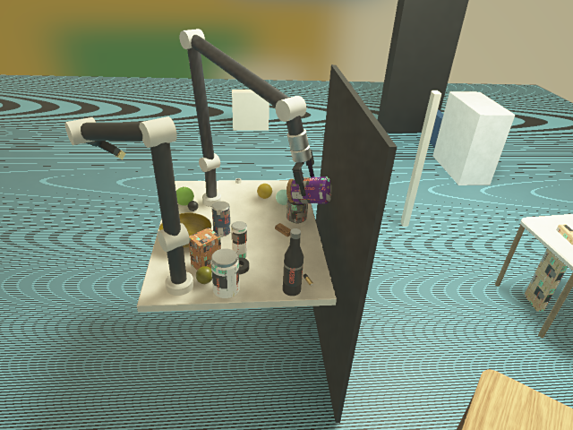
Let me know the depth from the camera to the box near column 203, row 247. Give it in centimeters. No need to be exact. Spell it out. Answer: One hundred thirty-three centimetres.
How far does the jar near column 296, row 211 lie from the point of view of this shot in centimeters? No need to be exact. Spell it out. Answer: One hundred sixty-two centimetres.
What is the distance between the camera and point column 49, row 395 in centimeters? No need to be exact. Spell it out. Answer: One hundred seventy-four centimetres.
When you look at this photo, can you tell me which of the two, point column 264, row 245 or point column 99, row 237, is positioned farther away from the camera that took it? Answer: Point column 99, row 237.
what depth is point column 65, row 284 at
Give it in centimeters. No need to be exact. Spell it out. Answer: Two hundred twenty-nine centimetres.
